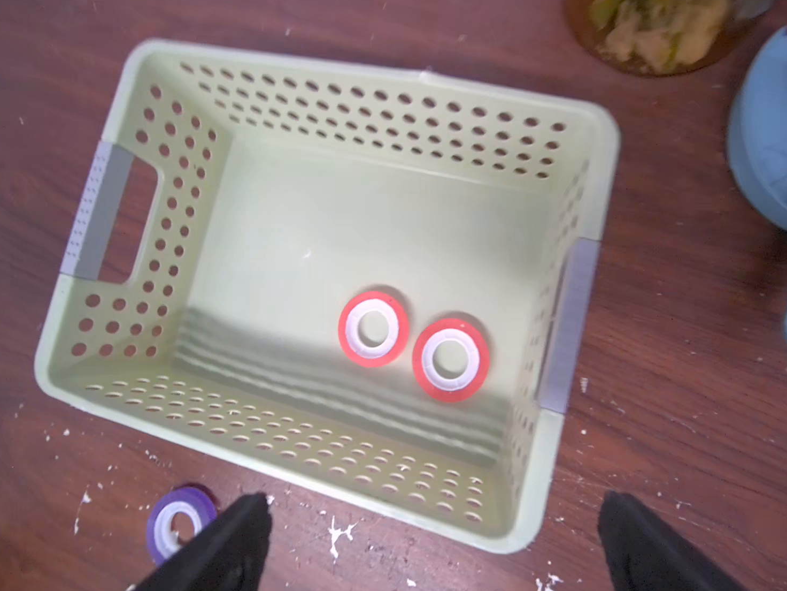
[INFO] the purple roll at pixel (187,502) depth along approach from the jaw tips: 12.2 centimeters
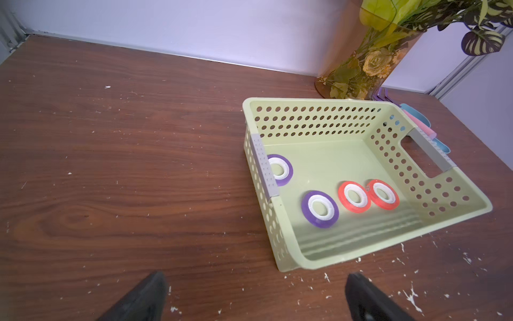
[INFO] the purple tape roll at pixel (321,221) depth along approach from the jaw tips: 13.7 centimeters
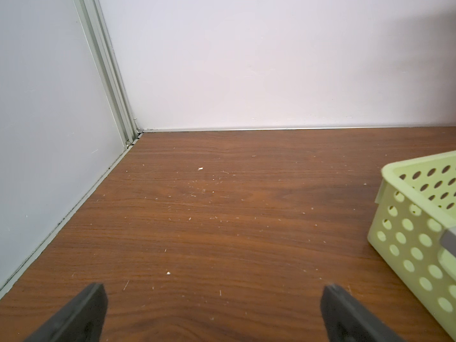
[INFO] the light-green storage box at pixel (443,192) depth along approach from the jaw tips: 11.5 centimeters
